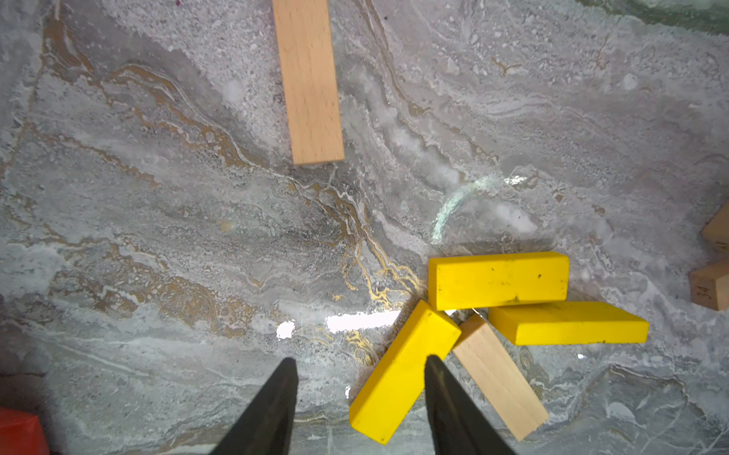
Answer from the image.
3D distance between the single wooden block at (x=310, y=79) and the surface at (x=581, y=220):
202 millimeters
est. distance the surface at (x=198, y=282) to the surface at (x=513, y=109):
228 millimeters
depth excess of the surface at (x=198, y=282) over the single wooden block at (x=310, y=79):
23 millimeters
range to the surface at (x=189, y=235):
158 millimeters
